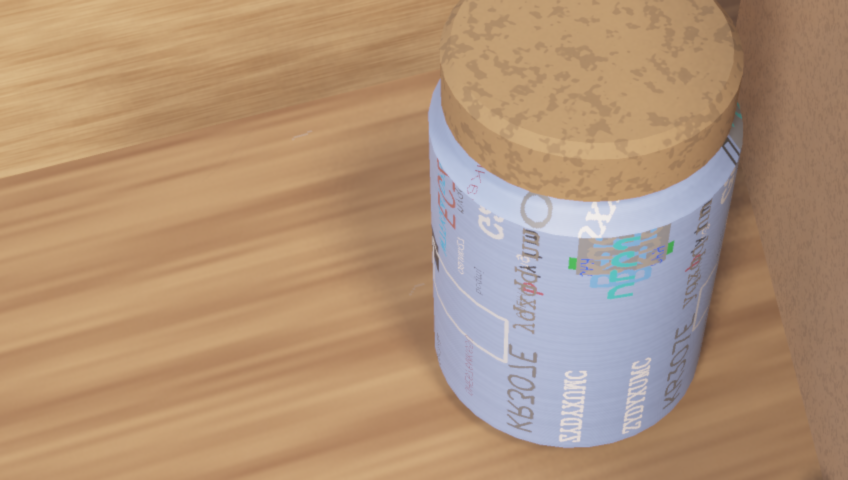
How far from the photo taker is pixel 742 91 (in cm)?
37.6

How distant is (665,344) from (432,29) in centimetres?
60.8

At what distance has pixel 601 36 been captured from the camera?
0.896 ft

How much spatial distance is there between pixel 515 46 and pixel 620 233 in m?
0.039

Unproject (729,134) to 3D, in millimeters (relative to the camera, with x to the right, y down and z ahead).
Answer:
(57, -20, 280)

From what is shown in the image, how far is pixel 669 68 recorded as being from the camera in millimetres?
267

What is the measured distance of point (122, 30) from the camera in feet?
2.675

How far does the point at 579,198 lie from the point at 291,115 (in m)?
0.150

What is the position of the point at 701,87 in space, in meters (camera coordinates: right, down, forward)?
(0.049, -0.027, 0.264)

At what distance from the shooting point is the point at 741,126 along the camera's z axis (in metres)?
0.285

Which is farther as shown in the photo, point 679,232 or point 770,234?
point 770,234

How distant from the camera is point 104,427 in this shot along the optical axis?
335mm

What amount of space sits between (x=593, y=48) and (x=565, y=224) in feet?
0.107

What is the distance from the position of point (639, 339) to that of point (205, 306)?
11.3 centimetres

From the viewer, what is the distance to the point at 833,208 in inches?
11.95

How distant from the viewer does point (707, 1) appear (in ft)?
0.914

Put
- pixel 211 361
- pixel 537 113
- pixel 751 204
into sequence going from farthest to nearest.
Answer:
pixel 751 204 > pixel 211 361 > pixel 537 113

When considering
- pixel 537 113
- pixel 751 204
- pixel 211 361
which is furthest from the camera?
pixel 751 204

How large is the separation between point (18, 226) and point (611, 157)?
17.9cm

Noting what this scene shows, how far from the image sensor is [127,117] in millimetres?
863

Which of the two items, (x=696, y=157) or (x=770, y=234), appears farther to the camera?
(x=770, y=234)

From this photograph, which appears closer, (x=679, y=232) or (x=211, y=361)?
(x=679, y=232)

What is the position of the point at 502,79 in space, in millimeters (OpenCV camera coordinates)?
(14, -29, 266)
